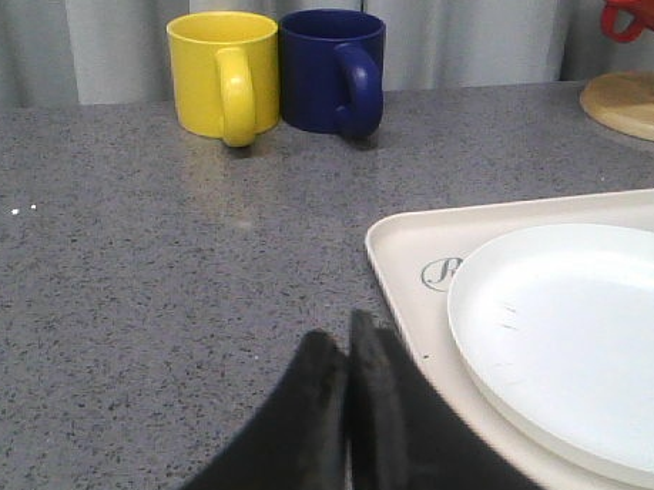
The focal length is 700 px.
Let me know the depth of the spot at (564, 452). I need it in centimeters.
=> 29.8
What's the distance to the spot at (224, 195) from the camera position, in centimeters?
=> 49.4
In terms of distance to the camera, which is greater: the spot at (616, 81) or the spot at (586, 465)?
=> spot at (616, 81)
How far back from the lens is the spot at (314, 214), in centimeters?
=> 47.4
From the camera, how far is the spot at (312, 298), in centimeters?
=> 39.6
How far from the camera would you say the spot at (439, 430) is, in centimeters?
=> 8.5
